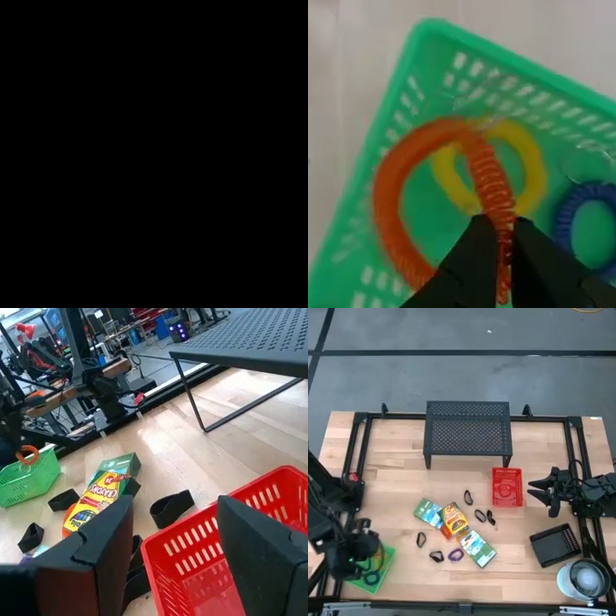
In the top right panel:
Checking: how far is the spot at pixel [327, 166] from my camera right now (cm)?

17.5

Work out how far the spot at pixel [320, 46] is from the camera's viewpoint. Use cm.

17.4

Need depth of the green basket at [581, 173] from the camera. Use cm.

17.9

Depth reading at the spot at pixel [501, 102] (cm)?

16.6

